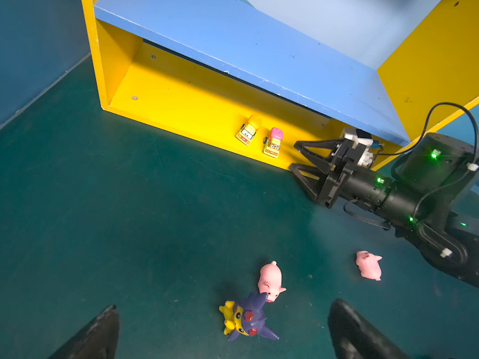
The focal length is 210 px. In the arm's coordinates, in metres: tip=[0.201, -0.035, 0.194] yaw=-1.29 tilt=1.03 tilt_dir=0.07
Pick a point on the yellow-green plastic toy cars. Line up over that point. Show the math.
Yellow-green plastic toy cars: at (273, 143)
Spot straight below the gripper: (168, 320)
Gap right in the image ~ 0.152 m
Gap up in the image ~ 0.260 m
Image right, in the arm's axes = (cos(yaw), sin(yaw)) = (cos(-1.29), sin(-1.29)) = (0.277, -0.961)
Image up, in the arm's axes = (-sin(yaw), cos(yaw)) = (0.961, 0.277)
Move = gap right * image right + gap up * image up = 0.152 * (0.277, -0.961) + 0.260 * (0.961, 0.277) = (0.292, -0.074) m
New position = tip + move = (0.201, -0.035) + (0.292, -0.074) = (0.493, -0.109) m
Distance to move = sqrt(0.292**2 + (-0.074)**2) = 0.301 m
Already lined up (within 0.02 m)? 0.301 >= 0.02, so no
